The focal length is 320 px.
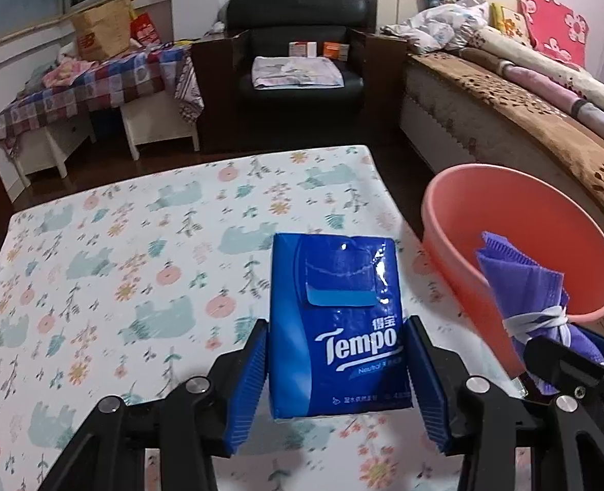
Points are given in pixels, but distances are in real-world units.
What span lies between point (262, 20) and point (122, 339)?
171.8 centimetres

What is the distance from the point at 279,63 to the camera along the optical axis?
1.269m

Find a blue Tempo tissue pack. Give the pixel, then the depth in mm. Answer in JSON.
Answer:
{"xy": [340, 321], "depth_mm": 111}

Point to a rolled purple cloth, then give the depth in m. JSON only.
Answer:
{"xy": [522, 280], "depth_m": 0.125}

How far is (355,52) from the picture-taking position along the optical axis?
1.271 m

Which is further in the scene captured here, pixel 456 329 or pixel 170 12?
pixel 170 12

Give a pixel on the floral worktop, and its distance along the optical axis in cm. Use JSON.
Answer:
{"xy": [132, 275], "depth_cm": 25.6}

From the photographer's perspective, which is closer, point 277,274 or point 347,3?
point 277,274

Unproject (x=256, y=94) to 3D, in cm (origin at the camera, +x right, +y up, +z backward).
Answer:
(-19.5, 59.9, -115.0)

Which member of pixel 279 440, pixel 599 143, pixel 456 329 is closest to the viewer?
pixel 279 440

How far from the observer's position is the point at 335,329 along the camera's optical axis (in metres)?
0.110

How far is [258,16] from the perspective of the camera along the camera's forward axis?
1359 millimetres

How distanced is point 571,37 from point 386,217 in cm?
265.0

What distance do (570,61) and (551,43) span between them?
231 millimetres

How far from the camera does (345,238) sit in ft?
0.424

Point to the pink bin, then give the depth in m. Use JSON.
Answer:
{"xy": [460, 265], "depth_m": 0.207}

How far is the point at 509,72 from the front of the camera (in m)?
0.820

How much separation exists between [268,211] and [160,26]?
1.998 m

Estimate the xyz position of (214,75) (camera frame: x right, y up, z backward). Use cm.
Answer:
(-37.9, 69.1, -113.2)

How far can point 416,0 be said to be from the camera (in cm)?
133.9

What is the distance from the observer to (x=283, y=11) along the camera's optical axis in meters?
1.351
